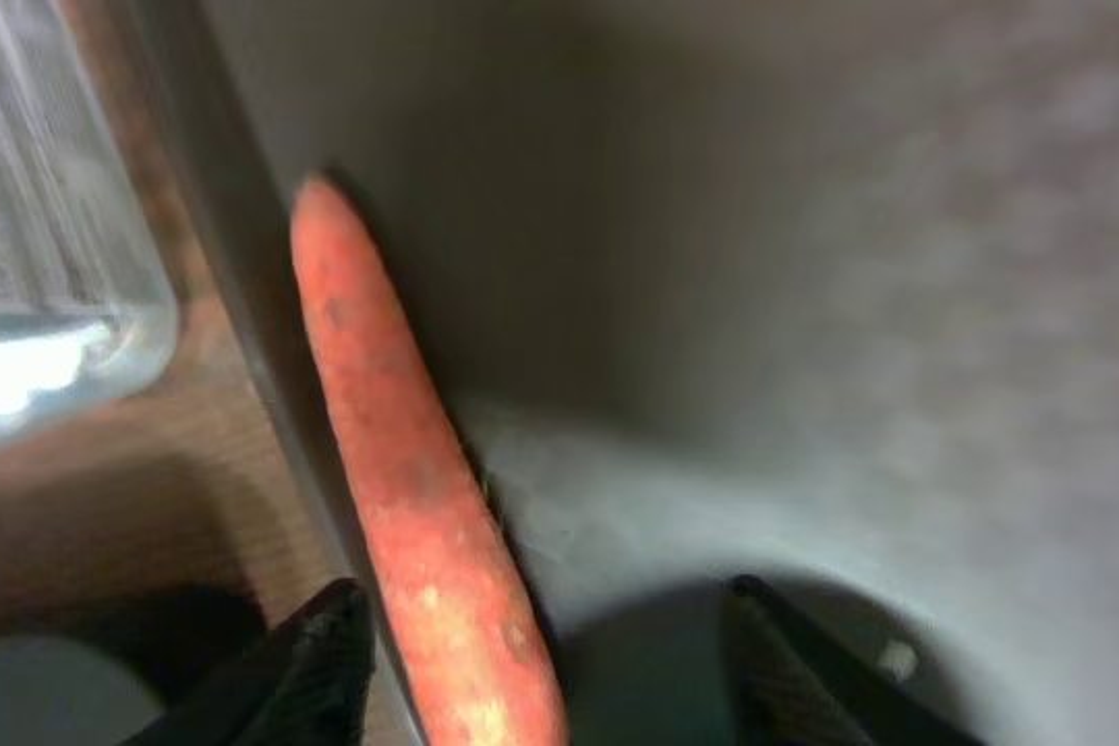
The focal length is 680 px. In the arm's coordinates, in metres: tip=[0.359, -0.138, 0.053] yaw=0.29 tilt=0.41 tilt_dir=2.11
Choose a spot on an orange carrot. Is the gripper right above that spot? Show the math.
Orange carrot: at (450, 583)
Going straight down, the gripper lands at: (568, 509)
Offset right in the picture: about -0.022 m
Offset up in the picture: about -0.010 m
Picture right, in the arm's axes = (cos(yaw), sin(yaw)) = (cos(0.29), sin(0.29)) = (0.958, 0.286)
Picture up, in the arm's axes = (-sin(yaw), cos(yaw)) = (-0.286, 0.958)
Move = offset right * picture right + offset up * picture up = -0.022 * (0.958, 0.286) + (-0.010) * (-0.286, 0.958) = (-0.018, -0.016) m
Goal = tip + move = (0.359, -0.138) + (-0.018, -0.016) = (0.341, -0.154) m
Length of the move = sqrt((-0.018)^2 + (-0.016)^2) = 0.024 m
Lined up (within 0.02 m)? 0.024 >= 0.02, so no
